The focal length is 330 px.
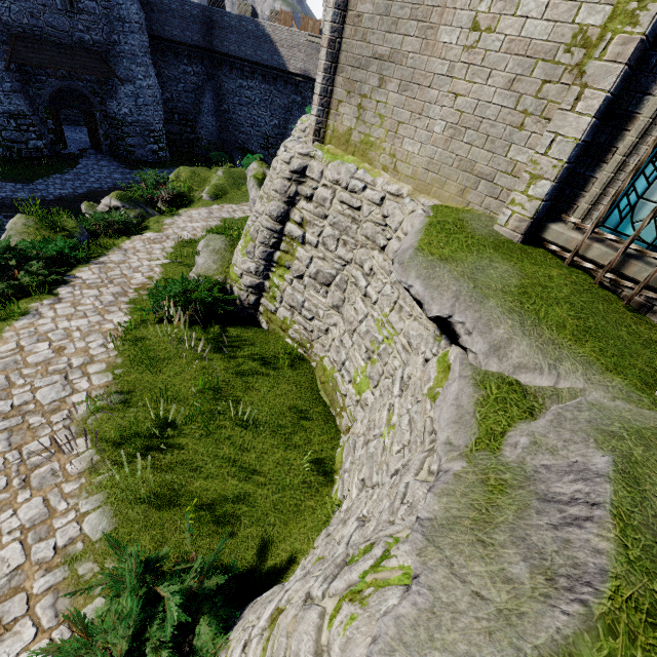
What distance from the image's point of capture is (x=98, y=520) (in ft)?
15.7

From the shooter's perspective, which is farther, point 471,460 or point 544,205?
point 544,205

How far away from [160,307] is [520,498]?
816cm

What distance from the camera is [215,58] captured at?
27703 millimetres

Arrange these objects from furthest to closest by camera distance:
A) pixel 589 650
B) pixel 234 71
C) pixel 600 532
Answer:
pixel 234 71 → pixel 600 532 → pixel 589 650

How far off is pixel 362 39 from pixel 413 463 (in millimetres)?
7071

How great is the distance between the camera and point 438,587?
69.7 inches

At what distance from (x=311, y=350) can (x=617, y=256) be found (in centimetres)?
590

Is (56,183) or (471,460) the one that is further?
(56,183)

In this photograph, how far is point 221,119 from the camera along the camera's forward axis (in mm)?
30328

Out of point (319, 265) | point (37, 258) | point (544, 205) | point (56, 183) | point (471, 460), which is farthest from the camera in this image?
point (56, 183)

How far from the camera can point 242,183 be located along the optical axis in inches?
758

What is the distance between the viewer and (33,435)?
5488 mm

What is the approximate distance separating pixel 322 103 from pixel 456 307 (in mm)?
5726

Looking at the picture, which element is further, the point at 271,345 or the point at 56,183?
the point at 56,183

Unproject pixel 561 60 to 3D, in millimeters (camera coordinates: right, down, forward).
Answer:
(2939, -3393, 4152)

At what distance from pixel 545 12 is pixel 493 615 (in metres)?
6.21

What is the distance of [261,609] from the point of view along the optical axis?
3287 mm

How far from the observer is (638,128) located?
379 cm

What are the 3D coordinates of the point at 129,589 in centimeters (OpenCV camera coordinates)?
(-212, 279, 351)

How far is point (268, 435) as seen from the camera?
20.9 feet

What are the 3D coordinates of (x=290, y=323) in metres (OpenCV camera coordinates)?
(-0.99, -0.12, 8.45)

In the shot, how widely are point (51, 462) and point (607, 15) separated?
9.64 metres
